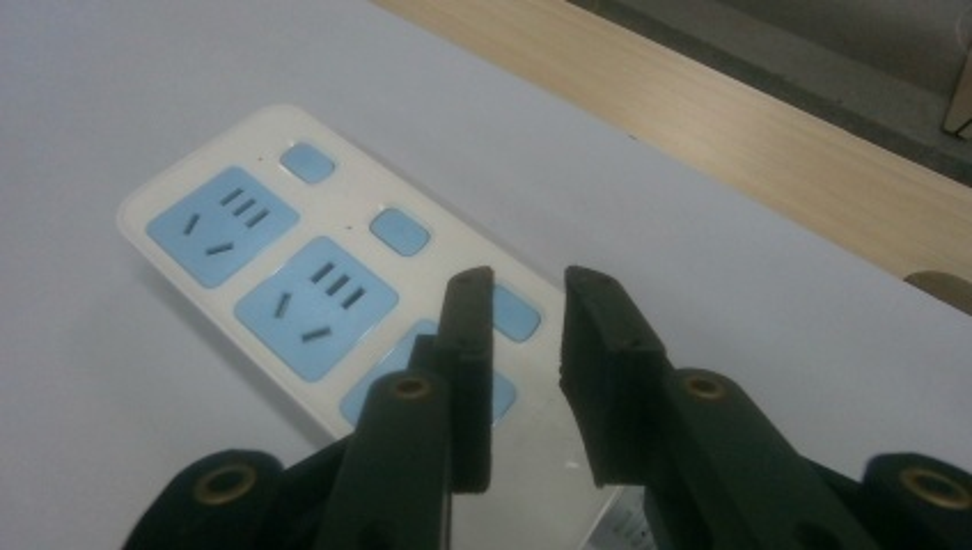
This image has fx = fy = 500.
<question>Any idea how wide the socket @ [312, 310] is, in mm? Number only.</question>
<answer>34</answer>
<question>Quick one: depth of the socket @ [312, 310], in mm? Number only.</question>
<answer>139</answer>
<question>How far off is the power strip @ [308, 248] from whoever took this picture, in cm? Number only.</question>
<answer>14.9</answer>
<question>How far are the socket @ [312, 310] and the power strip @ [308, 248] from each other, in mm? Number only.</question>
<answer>21</answer>
